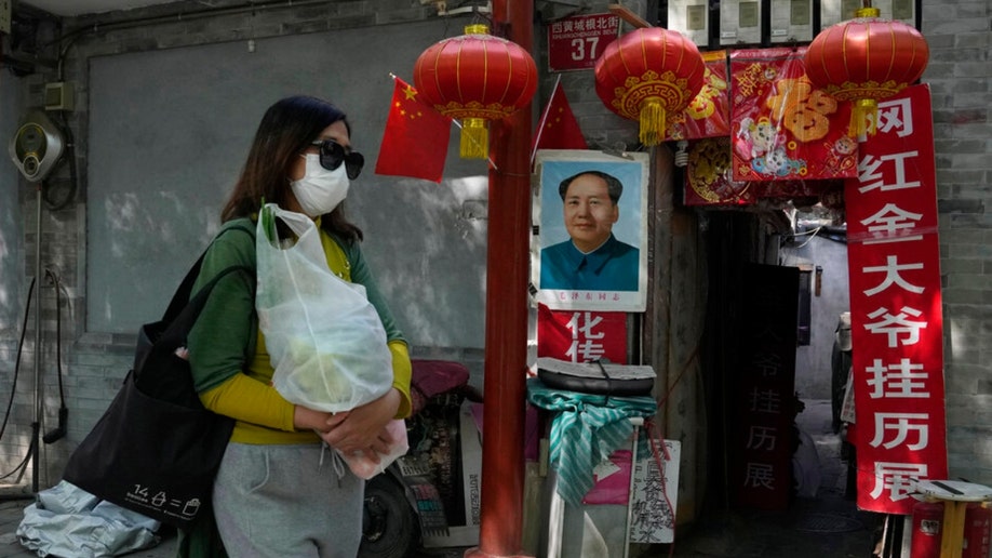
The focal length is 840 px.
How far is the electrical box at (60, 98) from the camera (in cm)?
710.9
